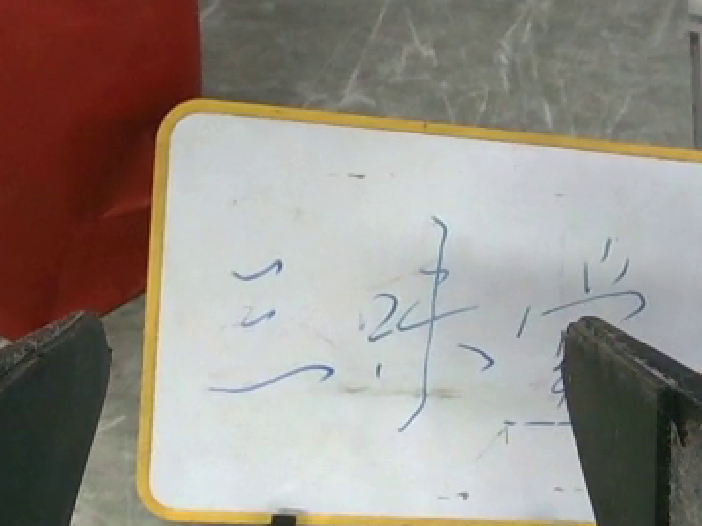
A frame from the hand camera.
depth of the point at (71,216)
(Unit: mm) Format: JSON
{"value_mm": 402}
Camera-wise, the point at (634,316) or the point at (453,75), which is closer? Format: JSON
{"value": "point at (634,316)"}
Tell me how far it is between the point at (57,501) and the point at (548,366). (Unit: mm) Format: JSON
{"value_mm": 313}
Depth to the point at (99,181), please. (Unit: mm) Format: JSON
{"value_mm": 397}
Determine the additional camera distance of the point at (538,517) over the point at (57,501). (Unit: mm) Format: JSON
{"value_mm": 291}
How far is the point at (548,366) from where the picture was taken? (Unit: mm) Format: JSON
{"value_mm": 402}
